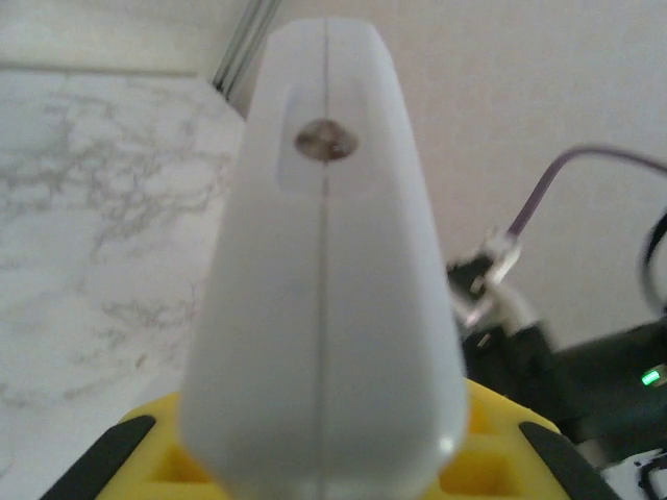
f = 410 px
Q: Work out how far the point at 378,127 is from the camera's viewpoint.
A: About 7.4cm.
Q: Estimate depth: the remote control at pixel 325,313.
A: About 5.3cm.
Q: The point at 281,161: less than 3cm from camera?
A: No.
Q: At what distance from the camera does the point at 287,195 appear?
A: About 6.4cm.
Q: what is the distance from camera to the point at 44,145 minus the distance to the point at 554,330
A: About -19.8cm.
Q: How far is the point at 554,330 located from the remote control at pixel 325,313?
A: About 70.4cm.
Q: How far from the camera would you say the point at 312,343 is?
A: About 5.2cm.
